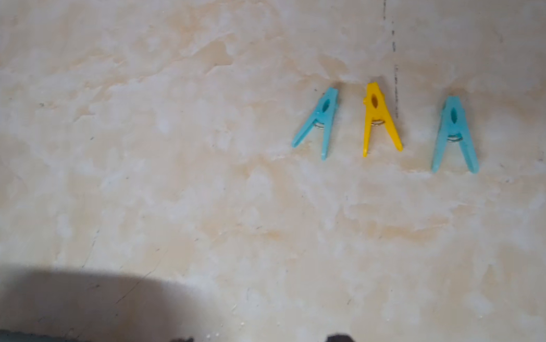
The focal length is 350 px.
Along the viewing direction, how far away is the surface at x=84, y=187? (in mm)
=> Roughly 340mm from the viewpoint.
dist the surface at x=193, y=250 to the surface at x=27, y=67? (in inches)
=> My estimate is 11.1in.
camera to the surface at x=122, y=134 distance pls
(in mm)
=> It's roughly 341mm from the lens.
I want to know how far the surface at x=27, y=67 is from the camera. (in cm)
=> That's 38.0cm.
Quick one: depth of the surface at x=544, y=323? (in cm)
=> It's about 25.0cm away.
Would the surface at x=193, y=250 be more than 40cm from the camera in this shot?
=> nope
